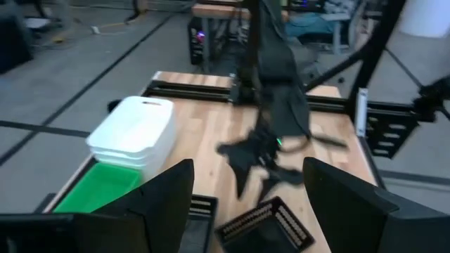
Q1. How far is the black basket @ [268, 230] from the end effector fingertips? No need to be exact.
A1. approx. 0.43 m

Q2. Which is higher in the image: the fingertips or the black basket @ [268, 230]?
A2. the fingertips

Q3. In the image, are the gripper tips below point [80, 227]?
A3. no

